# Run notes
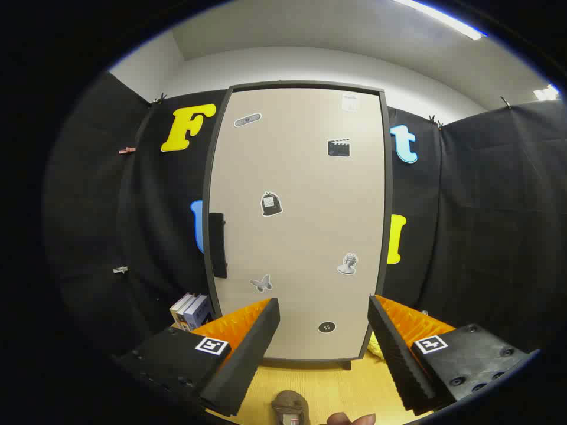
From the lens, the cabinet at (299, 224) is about 36.4 centimeters away.
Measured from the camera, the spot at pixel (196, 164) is 89.0 centimeters away.
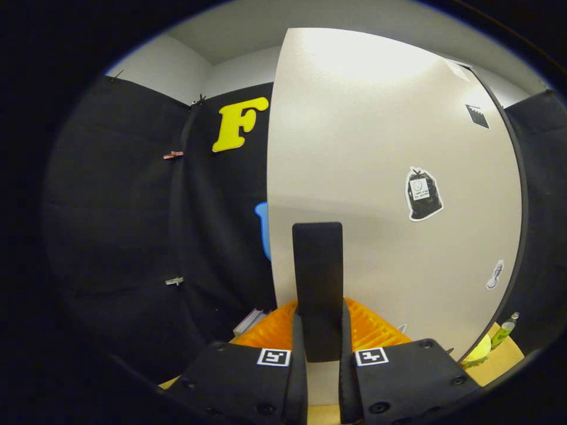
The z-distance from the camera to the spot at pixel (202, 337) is 73.8 centimeters.
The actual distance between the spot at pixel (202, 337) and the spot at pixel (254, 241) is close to 67.7 centimeters.
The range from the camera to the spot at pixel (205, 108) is 93.7 centimeters.
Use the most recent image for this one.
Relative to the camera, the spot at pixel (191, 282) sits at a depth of 81.4 centimeters.
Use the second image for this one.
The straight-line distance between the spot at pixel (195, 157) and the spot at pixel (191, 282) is 70.1 centimeters.
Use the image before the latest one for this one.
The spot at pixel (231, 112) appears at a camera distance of 38.6 centimeters.
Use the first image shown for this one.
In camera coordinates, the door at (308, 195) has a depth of 36.0 centimeters.
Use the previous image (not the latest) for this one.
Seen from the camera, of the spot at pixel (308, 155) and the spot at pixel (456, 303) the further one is the spot at pixel (456, 303).
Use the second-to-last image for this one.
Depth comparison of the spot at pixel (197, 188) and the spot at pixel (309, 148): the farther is the spot at pixel (197, 188).
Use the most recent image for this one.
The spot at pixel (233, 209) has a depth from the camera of 83.3 centimeters.
